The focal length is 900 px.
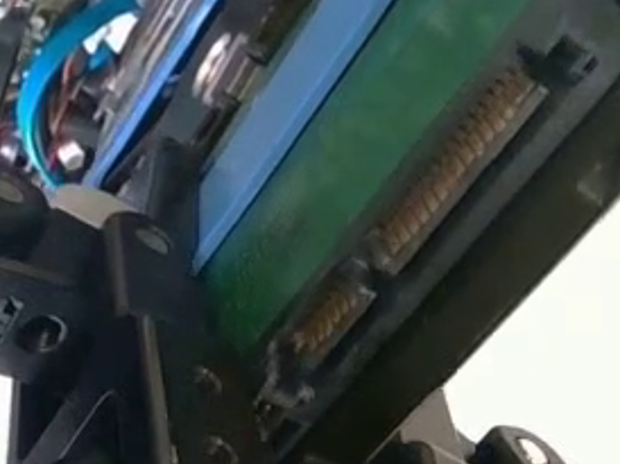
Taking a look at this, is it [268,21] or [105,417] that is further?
[268,21]

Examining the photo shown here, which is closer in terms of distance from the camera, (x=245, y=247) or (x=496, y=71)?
(x=496, y=71)

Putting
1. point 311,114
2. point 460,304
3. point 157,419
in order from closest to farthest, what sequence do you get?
point 157,419 < point 460,304 < point 311,114

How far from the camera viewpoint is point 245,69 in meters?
0.15

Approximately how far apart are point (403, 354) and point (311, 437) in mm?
16

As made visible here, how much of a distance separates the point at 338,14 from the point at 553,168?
0.141 ft

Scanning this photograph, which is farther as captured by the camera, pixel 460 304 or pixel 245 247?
pixel 245 247

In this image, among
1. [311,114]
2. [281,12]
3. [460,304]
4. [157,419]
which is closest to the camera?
[157,419]

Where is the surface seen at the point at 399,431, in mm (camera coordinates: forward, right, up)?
(116, 11, -26)

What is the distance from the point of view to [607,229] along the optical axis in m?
0.43

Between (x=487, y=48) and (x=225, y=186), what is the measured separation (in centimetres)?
4.9

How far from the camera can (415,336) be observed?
0.343ft

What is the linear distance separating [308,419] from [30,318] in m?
0.04

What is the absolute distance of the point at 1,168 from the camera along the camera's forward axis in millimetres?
110

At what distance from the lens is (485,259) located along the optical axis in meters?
0.10

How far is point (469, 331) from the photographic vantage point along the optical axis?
105 mm

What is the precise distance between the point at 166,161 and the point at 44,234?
0.04 m

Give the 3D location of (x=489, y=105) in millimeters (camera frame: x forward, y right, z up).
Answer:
(99, 19, 13)

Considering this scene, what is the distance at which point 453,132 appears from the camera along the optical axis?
0.331 ft

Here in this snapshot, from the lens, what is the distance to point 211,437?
0.275 ft

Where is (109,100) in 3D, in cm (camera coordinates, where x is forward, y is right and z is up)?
(29.6, -6.7, 4.4)

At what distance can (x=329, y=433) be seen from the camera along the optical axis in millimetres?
111
